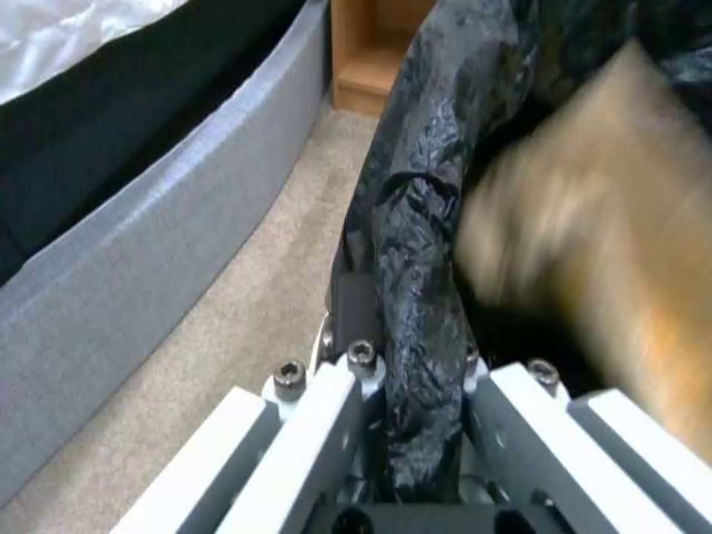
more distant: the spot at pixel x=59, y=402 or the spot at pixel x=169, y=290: spot at pixel x=169, y=290
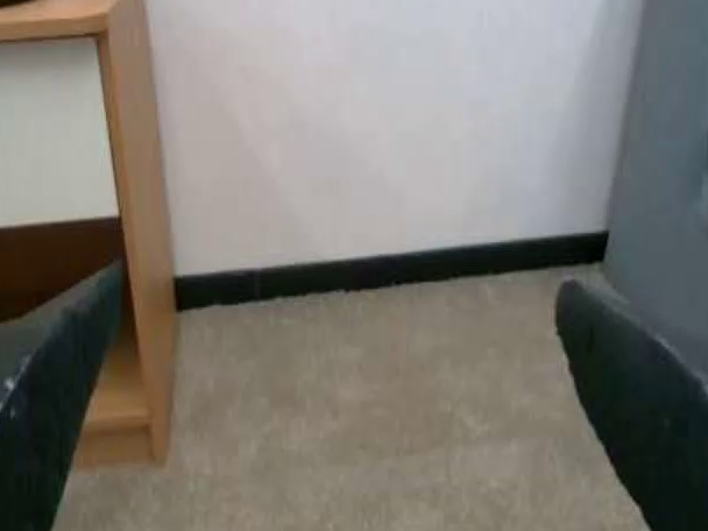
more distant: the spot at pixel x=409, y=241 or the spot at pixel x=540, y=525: spot at pixel x=409, y=241
